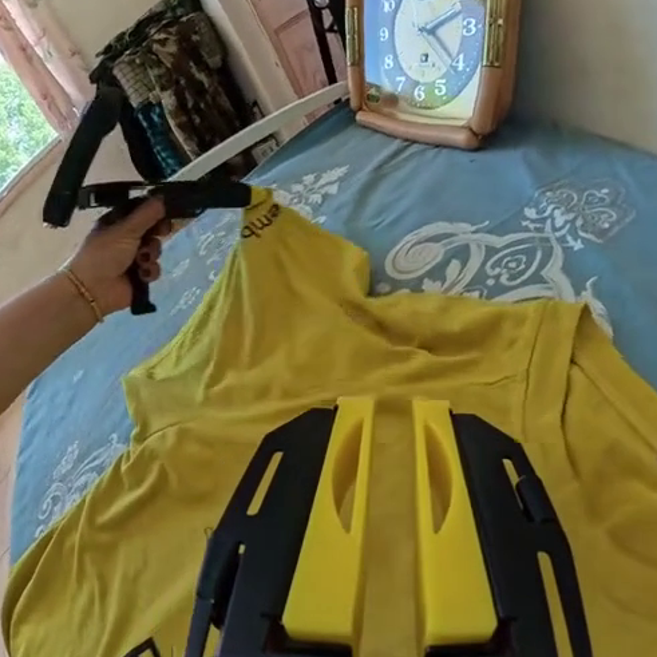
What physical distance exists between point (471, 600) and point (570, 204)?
1.308ft

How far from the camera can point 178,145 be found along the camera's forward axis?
1775mm

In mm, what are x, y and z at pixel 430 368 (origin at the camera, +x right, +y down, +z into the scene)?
(72, 28, 260)

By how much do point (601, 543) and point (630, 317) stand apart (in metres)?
0.17

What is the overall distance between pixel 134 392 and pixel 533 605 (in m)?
0.43

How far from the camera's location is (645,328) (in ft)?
0.69

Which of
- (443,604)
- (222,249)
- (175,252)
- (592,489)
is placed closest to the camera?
(443,604)

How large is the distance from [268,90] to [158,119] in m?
0.58

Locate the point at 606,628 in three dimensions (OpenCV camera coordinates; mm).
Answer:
(136, 143, 108)

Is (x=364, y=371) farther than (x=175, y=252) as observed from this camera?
No

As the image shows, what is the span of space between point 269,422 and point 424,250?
0.733 ft

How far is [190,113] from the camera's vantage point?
1616 mm

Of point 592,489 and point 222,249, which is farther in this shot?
point 222,249

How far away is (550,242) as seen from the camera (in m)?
0.31

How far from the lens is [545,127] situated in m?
0.45

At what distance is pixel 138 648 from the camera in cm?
20.1

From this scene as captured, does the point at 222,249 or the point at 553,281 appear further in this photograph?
the point at 222,249

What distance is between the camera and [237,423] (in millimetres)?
300

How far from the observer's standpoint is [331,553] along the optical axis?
0.06 m

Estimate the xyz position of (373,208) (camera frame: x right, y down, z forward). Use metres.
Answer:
(0.054, -0.155, 0.470)

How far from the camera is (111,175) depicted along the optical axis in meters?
2.31

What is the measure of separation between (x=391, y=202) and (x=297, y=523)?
0.45 m

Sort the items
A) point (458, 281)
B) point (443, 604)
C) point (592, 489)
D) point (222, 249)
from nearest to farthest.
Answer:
point (443, 604)
point (592, 489)
point (458, 281)
point (222, 249)
